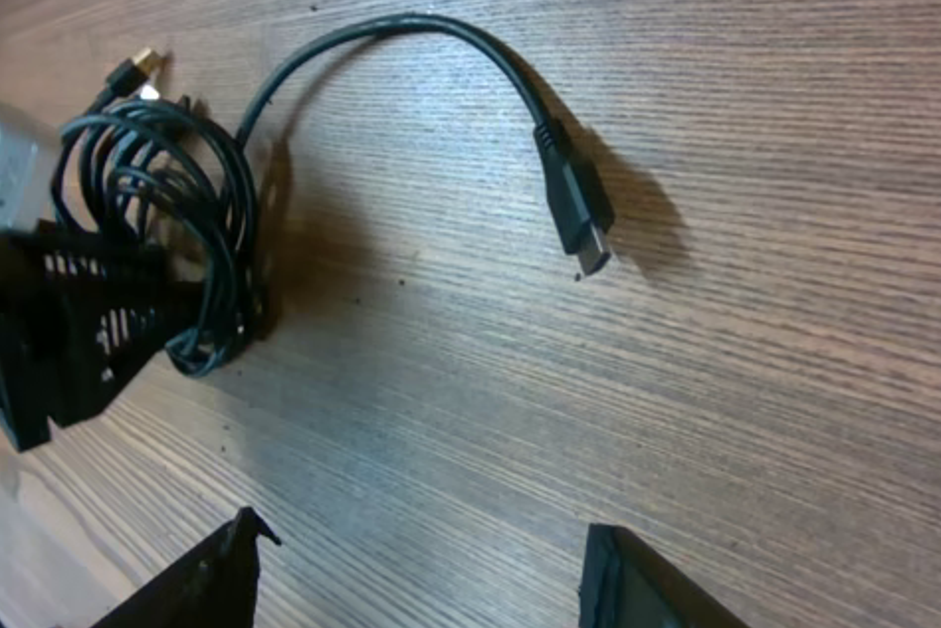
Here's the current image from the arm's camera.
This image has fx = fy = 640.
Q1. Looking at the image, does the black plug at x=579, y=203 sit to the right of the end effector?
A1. Yes

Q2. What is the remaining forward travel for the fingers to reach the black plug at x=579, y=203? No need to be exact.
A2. 11 centimetres

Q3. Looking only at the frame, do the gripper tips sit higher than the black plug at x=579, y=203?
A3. No

